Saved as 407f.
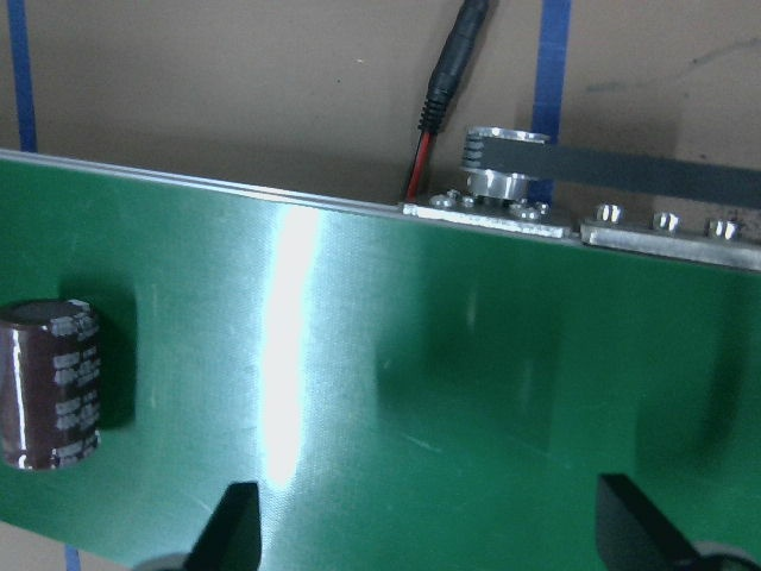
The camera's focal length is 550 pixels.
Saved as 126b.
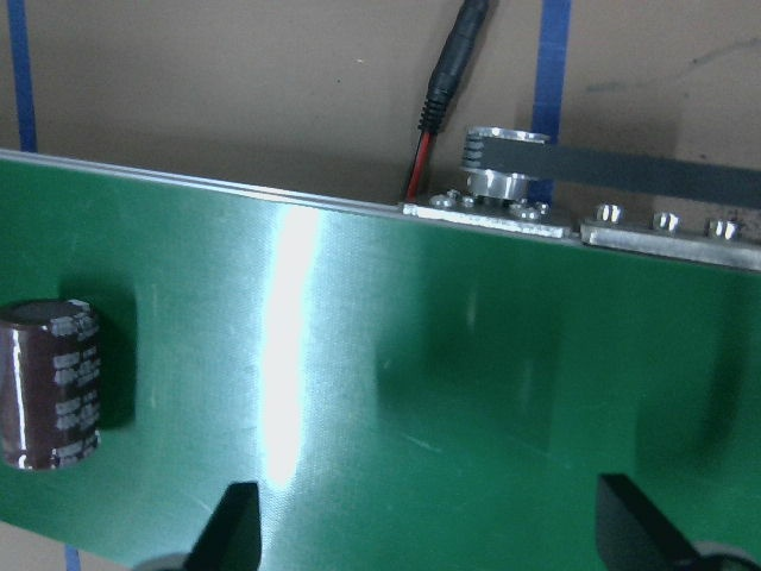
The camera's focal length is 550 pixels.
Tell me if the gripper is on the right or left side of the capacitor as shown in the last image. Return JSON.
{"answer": "right"}
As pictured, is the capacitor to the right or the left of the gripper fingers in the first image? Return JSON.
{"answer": "left"}
